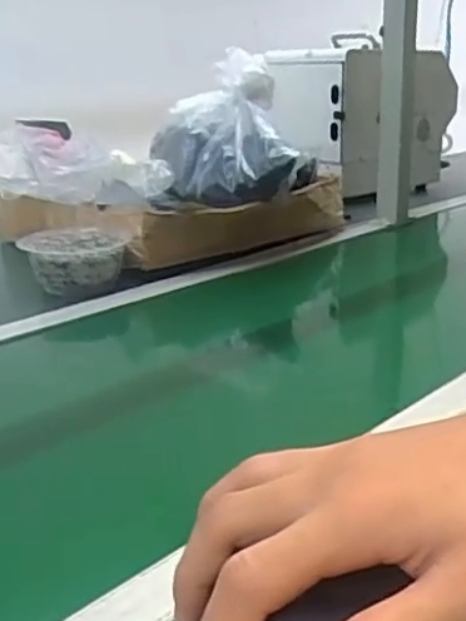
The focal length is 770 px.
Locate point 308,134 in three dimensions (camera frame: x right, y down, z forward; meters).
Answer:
(0.161, -0.372, 1.634)

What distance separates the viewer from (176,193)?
115.6cm

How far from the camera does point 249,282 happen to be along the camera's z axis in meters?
1.11

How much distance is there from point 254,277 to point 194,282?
119mm

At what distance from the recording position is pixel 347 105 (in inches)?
59.20

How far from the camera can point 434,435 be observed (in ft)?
0.89

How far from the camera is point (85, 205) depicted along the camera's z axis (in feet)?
3.73

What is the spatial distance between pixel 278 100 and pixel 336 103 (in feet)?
0.53

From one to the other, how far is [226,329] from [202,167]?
243 millimetres

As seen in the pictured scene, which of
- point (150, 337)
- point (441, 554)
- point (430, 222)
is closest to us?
point (441, 554)

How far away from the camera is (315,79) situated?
1.56 metres

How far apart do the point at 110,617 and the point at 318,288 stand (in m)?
0.92

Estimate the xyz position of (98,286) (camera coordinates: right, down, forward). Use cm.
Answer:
(-17.2, -3.1, 99.3)

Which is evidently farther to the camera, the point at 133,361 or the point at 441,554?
the point at 133,361

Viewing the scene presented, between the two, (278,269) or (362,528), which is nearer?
(362,528)

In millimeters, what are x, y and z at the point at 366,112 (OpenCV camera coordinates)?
(265, -393, 1526)

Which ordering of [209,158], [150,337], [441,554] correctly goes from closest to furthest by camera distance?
[441,554], [150,337], [209,158]

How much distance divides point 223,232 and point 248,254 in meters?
0.06

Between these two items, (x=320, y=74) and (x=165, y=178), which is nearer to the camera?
(x=165, y=178)

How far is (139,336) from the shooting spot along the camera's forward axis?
102.1 cm

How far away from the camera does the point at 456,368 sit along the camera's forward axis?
2.16m

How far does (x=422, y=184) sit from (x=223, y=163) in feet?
2.27

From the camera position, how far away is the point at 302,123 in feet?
5.28
